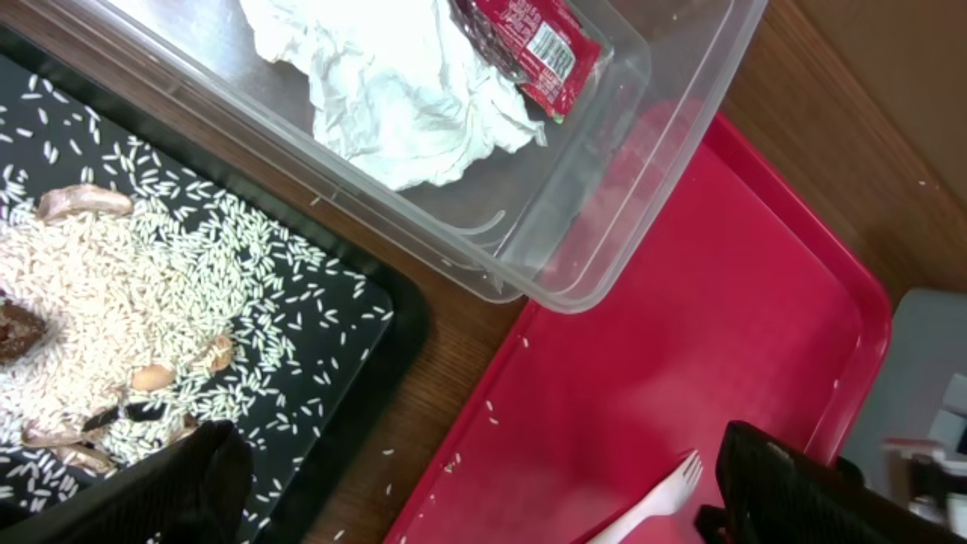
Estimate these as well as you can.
Please estimate the fingertips' distance from the red sauce packet. Answer in mm. Roughly is fine. Digits only.
Answer:
238
Approach-axis distance from fingertips to the black tray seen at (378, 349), please. Answer in mm. Roughly is fine. Digits only.
Answer:
149
which way to nudge the arm for the black tray, left or right
Answer:
left
